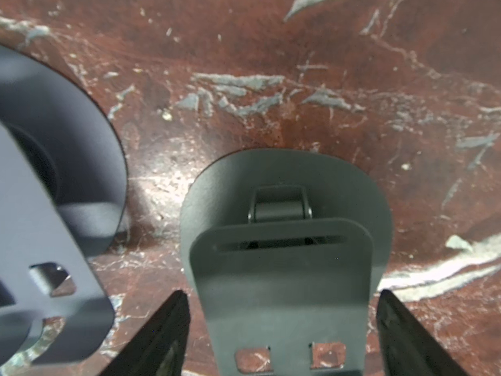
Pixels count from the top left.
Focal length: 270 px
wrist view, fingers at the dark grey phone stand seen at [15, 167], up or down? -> up
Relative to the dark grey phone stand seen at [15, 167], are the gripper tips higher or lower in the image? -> lower
